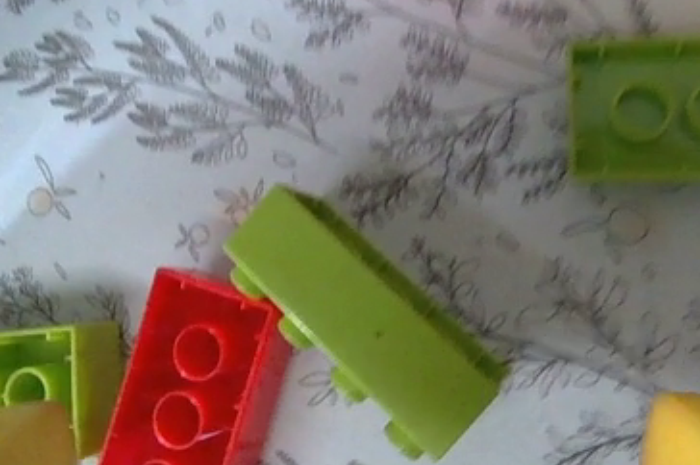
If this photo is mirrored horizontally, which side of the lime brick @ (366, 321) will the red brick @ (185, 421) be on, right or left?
right
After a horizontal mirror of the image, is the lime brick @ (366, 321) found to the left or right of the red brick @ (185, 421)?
left
